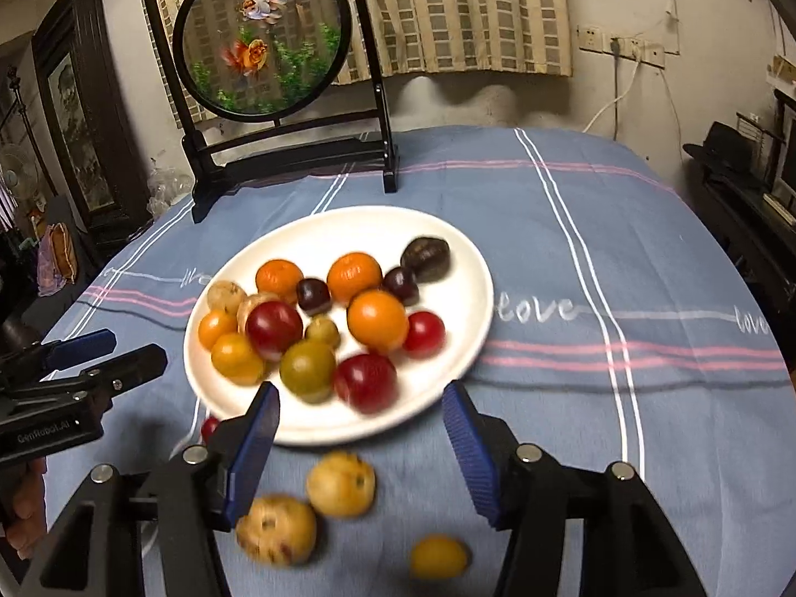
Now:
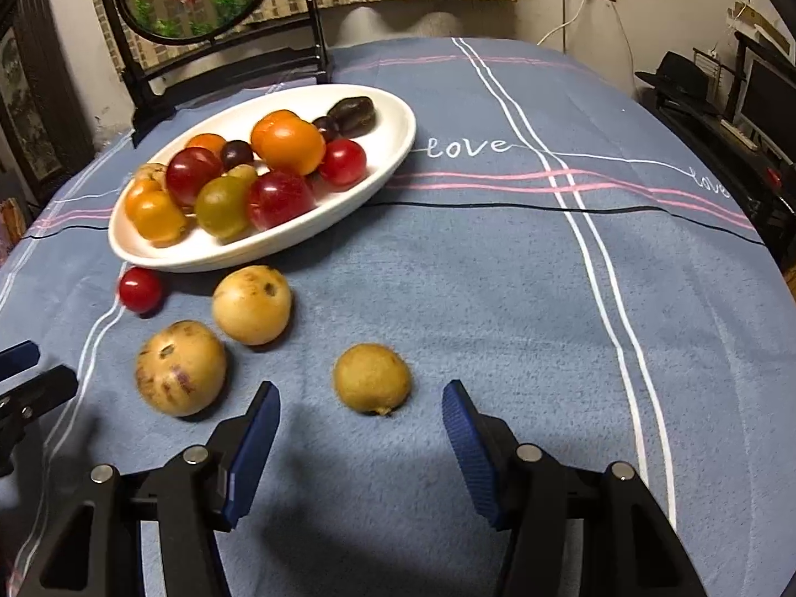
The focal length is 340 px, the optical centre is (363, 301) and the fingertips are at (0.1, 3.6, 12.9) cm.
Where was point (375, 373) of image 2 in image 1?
[444, 560]
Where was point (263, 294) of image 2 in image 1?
[354, 487]
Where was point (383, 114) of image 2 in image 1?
[459, 262]
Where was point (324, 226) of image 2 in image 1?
[406, 417]
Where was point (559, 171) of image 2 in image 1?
[617, 346]
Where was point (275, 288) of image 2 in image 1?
[363, 480]
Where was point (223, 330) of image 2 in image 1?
[317, 509]
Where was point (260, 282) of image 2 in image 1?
[352, 478]
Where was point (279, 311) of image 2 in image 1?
[367, 500]
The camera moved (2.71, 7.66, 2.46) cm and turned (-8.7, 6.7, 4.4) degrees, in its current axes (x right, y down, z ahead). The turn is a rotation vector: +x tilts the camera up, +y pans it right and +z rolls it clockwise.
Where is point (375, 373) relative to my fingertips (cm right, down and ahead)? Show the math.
Same point in image 1: (444, 560)
Lens distortion: too large to triangulate
Estimated depth ≈ 12.0 cm
Right of the camera = (x − centre x) × depth ÷ focal length = (375 − 363) × 12.0 ÷ 340 = 0.4 cm
Down from the camera = (y − centre y) × depth ÷ focal length = (373 − 301) × 12.0 ÷ 340 = 2.5 cm
Offset = (right, down, depth) − fingertips = (0.4, 2.5, 12.0) − (0.1, 3.6, 12.9) = (0.3, -1.1, -0.9) cm
Between the fingers? maybe
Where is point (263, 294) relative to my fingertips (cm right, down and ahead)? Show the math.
Same point in image 1: (354, 487)
Lens distortion: too large to triangulate
Estimated depth ≈ 14.5 cm
Right of the camera = (x − centre x) × depth ÷ focal length = (263 − 363) × 14.5 ÷ 340 = -4.3 cm
Down from the camera = (y − centre y) × depth ÷ focal length = (294 − 301) × 14.5 ÷ 340 = -0.3 cm
Offset = (right, down, depth) − fingertips = (-4.3, -0.3, 14.5) − (0.1, 3.6, 12.9) = (-4.4, -3.9, 1.6) cm
Between the fingers? no
